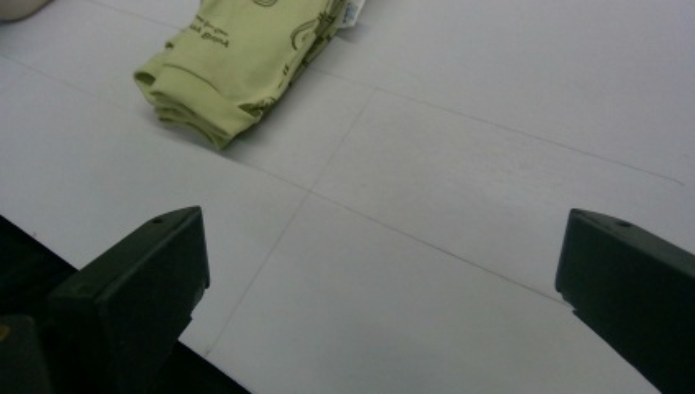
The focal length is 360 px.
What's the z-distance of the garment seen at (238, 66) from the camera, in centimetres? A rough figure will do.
It's 24 cm away.
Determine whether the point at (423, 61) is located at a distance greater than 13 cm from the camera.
Yes.
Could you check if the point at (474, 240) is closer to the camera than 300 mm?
Yes.
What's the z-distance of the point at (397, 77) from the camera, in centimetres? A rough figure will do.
Somewhere near 26 cm.
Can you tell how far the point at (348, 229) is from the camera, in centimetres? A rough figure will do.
It's 21 cm away.
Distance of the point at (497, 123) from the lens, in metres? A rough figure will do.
The depth is 0.23 m.
